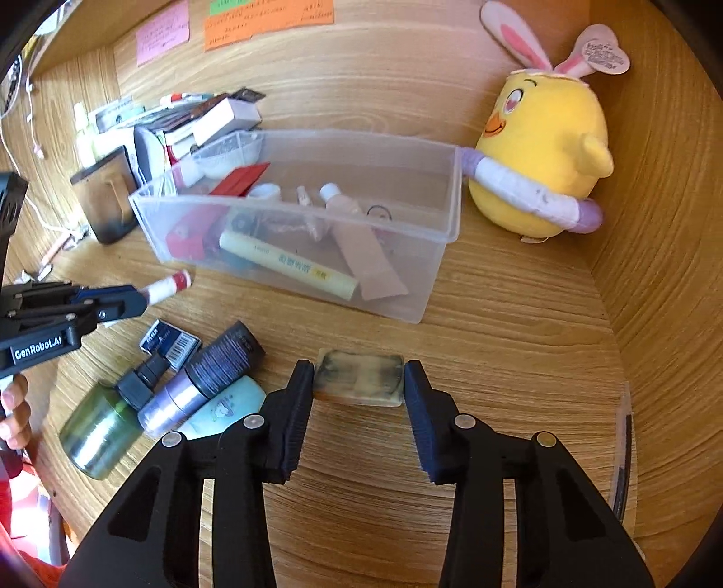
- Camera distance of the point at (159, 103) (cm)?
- The camera is 30.9 cm from the point at (159, 103).
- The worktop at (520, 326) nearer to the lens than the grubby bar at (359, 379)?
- No
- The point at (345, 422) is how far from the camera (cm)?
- Roughly 13.6 cm.
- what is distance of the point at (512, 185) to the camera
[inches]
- 6.6 in from the camera.
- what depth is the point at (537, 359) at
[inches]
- 6.1 in from the camera.
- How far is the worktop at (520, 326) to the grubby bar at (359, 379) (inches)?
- 5.1 in or so.
